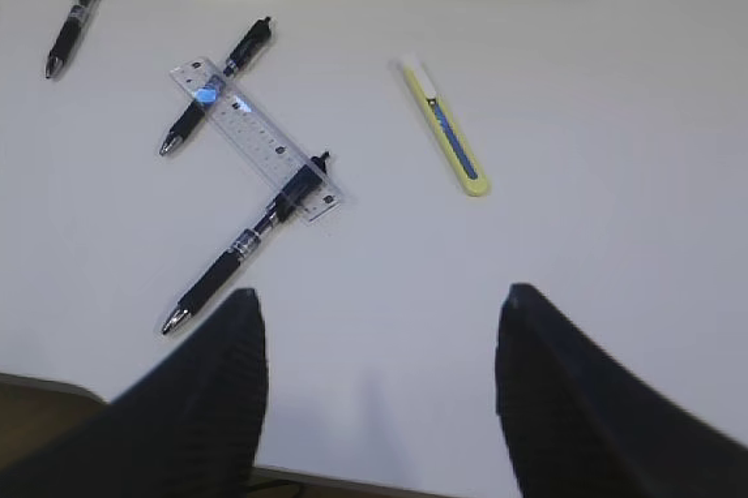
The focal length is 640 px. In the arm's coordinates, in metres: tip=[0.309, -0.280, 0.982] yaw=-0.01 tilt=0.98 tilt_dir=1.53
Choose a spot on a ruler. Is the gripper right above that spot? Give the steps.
Ruler: at (259, 140)
Spot straight below the gripper: (354, 463)
Offset right in the picture: about -0.061 m
Offset up in the picture: about 0.191 m
Picture right, in the arm's axes = (cos(yaw), sin(yaw)) = (cos(-0.01), sin(-0.01)) = (1.000, -0.010)
Picture up, in the arm's axes = (-sin(yaw), cos(yaw)) = (0.010, 1.000)
Move = offset right * picture right + offset up * picture up = -0.061 * (1.000, -0.010) + 0.191 * (0.010, 1.000) = (-0.059, 0.192) m
Target = tip + move = (0.309, -0.280) + (-0.059, 0.192) = (0.250, -0.088) m
Length of the move = sqrt((-0.059)^2 + 0.192^2) = 0.201 m
Lined up (within 0.02 m)? 0.201 >= 0.02, so no
